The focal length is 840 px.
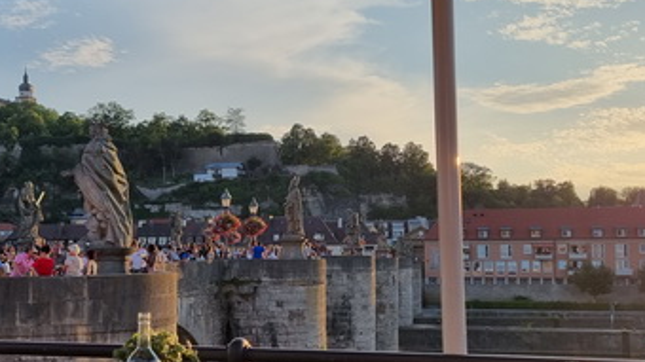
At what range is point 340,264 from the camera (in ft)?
97.8

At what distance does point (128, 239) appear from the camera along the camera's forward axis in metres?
12.3

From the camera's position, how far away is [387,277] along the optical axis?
128 ft

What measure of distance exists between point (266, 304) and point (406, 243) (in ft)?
152

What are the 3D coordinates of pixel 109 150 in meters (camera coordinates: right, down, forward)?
(-3.09, -0.44, 12.05)

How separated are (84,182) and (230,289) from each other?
35.7ft

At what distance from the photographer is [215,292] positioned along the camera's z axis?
2203 centimetres

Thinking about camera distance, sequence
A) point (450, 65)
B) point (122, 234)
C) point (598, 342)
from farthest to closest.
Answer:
point (598, 342) → point (122, 234) → point (450, 65)

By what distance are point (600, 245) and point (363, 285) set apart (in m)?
52.9

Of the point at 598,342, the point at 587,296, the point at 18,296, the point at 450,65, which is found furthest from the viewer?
the point at 587,296

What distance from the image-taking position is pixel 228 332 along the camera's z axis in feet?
74.1

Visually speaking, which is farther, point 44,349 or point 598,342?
point 598,342

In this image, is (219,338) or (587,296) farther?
(587,296)

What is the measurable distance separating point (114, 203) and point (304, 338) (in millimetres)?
11807

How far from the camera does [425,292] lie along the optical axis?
6587 centimetres

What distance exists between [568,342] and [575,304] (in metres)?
21.2

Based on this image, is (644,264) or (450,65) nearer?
(450,65)

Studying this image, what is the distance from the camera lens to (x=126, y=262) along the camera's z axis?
12.3 m

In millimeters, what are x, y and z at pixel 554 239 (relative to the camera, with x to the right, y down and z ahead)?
(20673, 5353, 77901)

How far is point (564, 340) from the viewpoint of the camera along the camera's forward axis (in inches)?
1707

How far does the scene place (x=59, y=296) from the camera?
10457 millimetres

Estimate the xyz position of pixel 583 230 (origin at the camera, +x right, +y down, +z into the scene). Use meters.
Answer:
(23.02, 4.48, 77.56)

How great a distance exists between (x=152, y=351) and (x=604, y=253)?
79.1 metres
